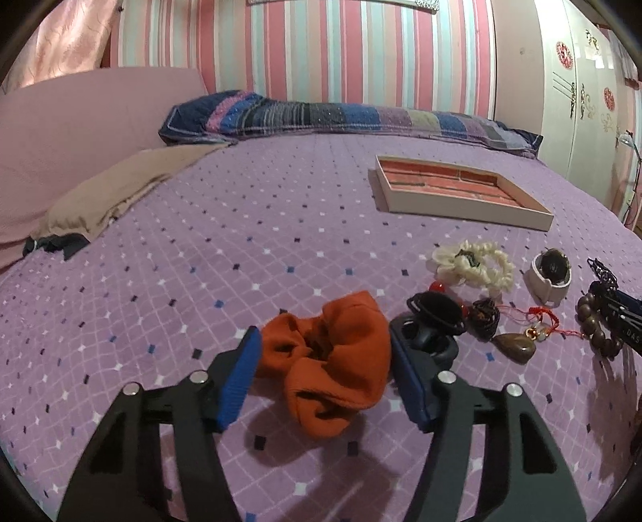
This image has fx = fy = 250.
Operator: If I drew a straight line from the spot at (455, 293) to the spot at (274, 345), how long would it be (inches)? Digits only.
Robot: 6.5
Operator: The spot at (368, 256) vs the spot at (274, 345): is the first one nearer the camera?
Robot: no
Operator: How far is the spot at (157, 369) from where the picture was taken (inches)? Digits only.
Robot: 5.5
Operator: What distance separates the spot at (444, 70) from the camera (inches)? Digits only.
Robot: 48.3
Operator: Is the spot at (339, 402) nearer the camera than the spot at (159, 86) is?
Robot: yes
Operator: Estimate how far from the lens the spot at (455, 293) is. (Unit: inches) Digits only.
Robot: 7.9
